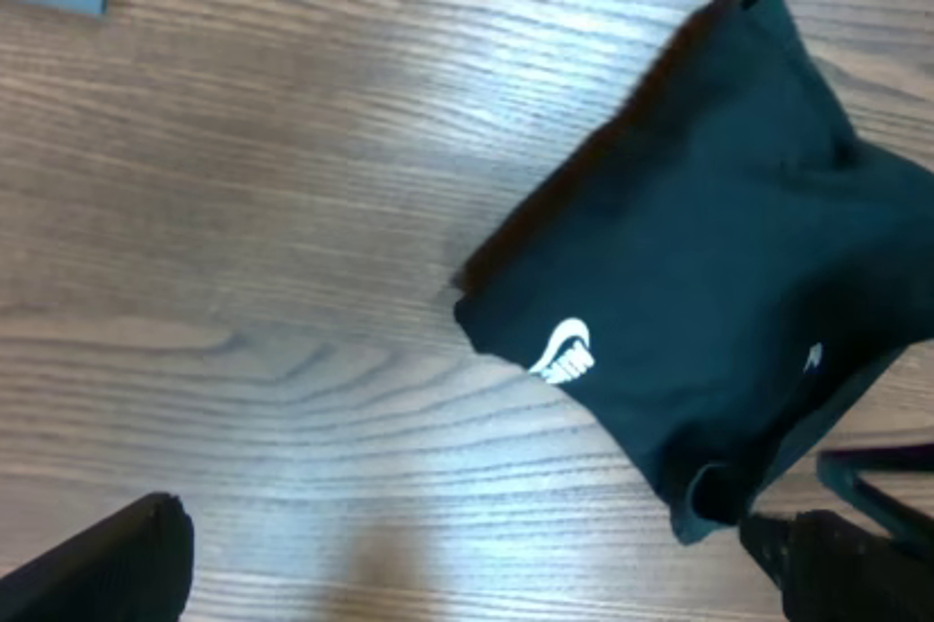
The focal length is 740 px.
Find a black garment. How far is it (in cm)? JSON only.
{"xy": [754, 251], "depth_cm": 32.0}
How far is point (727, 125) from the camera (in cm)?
30.5
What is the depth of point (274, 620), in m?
0.358
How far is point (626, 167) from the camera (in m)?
0.307
